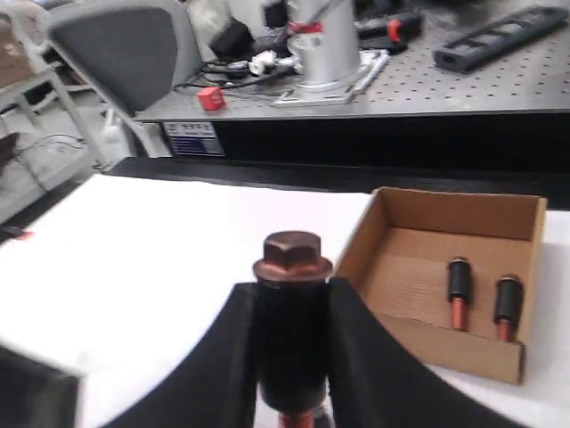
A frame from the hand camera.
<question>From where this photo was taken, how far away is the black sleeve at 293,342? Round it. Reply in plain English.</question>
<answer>The black sleeve at 293,342 has a depth from the camera of 10cm.</answer>
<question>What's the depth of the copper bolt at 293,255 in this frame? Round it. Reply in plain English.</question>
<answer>As far as I can tell, the copper bolt at 293,255 is 10cm from the camera.</answer>
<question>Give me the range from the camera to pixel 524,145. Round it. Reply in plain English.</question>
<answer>Pixel 524,145 has a depth from the camera of 53cm.</answer>
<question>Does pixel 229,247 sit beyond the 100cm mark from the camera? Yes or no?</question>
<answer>no</answer>
